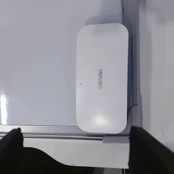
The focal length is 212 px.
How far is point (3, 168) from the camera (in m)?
0.091
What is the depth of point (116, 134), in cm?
30.4
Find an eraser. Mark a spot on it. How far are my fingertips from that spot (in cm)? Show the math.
Where the fingertips would meet: pixel (75, 140), depth ≈ 12.1 cm
Eraser: pixel (103, 78), depth ≈ 28.0 cm
Forward = object depth - fingertip depth = 28.0 - 12.1 = 15.9 cm
Right of the fingertips ≈ 3.6 cm
Down from the fingertips ≈ -4.9 cm
Total distance = √(forward² + right² + down²) = √(15.9² + 3.6² + (-4.9)²) = 17.0 cm
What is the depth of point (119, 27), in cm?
27.8
